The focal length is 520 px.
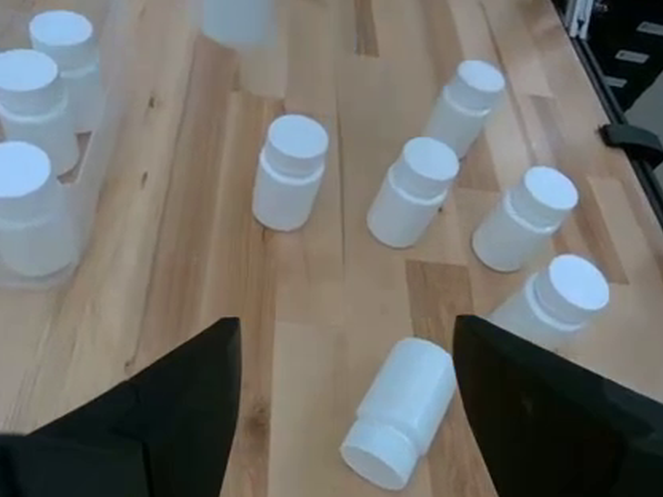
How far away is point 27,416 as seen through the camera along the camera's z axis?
9.66 inches

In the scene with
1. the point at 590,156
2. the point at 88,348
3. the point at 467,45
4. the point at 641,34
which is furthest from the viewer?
the point at 641,34

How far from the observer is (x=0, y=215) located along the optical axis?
0.776 feet

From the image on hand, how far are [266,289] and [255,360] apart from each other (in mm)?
48

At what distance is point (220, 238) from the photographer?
332 millimetres

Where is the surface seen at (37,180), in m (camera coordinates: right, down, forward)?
(-0.140, -0.032, 0.237)

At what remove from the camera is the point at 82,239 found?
293 millimetres

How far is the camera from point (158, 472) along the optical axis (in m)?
0.061

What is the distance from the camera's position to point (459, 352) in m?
0.105

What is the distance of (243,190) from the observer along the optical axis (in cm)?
35.9

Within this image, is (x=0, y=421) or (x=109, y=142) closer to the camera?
(x=0, y=421)

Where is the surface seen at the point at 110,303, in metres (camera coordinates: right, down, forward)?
(-0.127, 0.031, 0.289)

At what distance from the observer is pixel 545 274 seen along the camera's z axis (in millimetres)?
289

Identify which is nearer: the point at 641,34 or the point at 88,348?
the point at 88,348

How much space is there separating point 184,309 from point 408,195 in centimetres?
15.2

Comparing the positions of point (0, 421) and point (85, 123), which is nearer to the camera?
point (0, 421)

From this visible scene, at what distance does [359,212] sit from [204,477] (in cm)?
30.3

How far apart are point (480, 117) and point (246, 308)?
0.739 feet

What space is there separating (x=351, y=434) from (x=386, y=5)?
456mm

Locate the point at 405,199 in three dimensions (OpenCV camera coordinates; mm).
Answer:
(45, -30, 323)

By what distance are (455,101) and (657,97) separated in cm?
232.2

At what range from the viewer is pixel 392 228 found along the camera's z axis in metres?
0.347

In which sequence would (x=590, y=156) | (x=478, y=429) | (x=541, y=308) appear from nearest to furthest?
(x=478, y=429), (x=541, y=308), (x=590, y=156)
